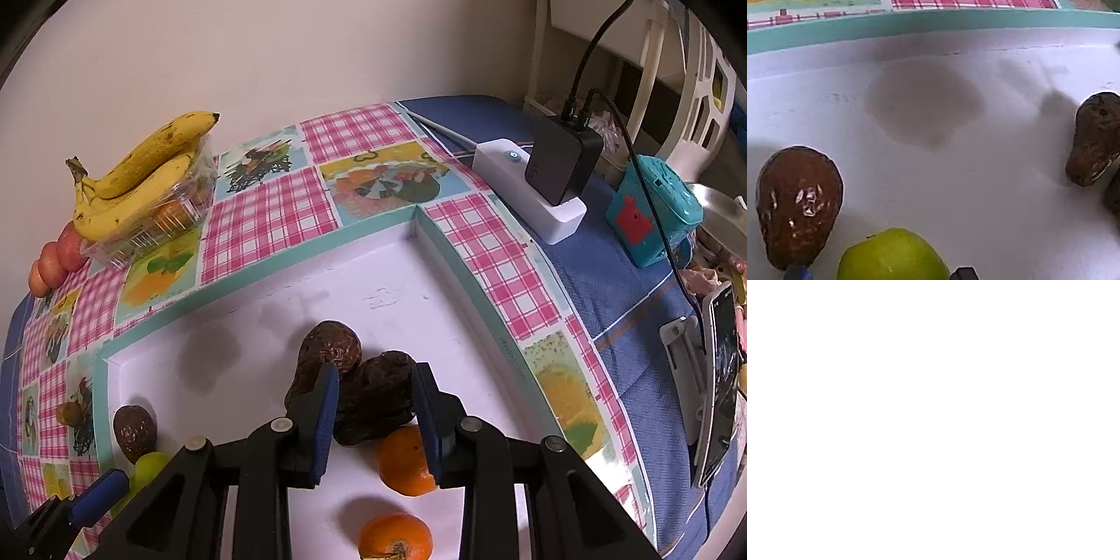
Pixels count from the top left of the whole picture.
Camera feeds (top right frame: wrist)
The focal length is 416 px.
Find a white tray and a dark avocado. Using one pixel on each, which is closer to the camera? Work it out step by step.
White tray: at (1004, 57), depth ≈ 22.5 cm
Dark avocado: at (800, 205), depth ≈ 13.9 cm
Comparison: 13.9 < 22.5
Answer: dark avocado
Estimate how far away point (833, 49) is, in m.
0.19
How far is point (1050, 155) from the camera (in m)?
0.20
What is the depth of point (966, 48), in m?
0.22
